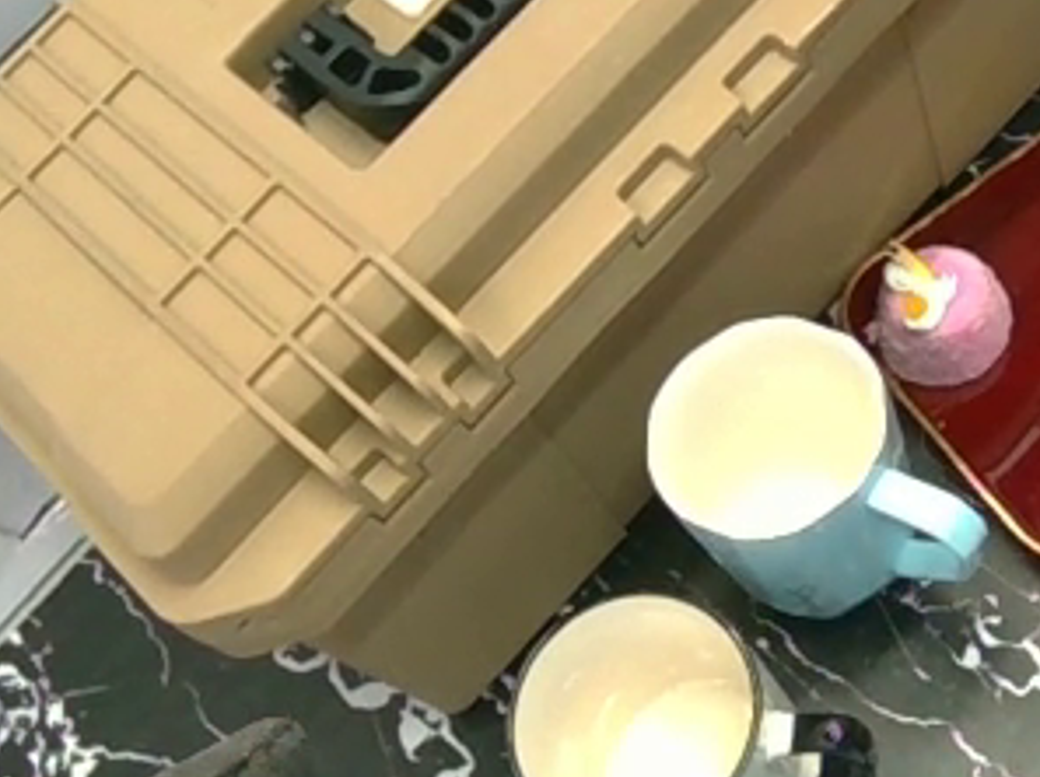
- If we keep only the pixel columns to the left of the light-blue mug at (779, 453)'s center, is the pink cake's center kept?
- no
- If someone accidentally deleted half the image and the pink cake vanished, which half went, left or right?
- right
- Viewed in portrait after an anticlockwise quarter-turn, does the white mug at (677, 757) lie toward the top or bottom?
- top
